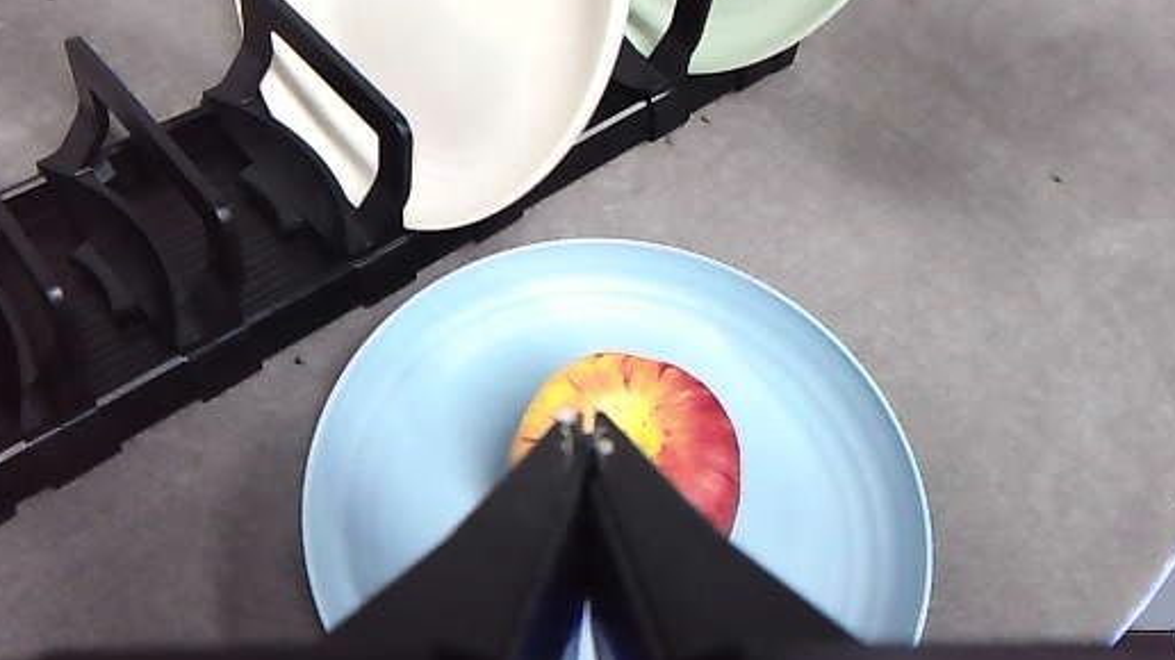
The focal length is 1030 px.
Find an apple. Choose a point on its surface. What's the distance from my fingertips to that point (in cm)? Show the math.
Where the fingertips would meet: at (583, 446), depth ≈ 13.3 cm
Apple: at (661, 406), depth ≈ 31.0 cm
Ahead = object depth − fingertip depth = 31.0 − 13.3 = 17.7 cm
Right of the fingertips ≈ 2.3 cm
Down from the fingertips ≈ 2.4 cm
Straight-line distance = √(ahead² + right² + down²) = √(17.7² + 2.3² + 2.4²) = 18.0 cm
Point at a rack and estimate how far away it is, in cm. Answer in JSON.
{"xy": [99, 269], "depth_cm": 37.6}
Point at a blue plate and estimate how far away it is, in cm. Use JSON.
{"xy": [417, 424], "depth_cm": 36.4}
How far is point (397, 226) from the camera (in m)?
0.39
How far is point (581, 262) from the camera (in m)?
0.40
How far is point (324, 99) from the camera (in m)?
0.43
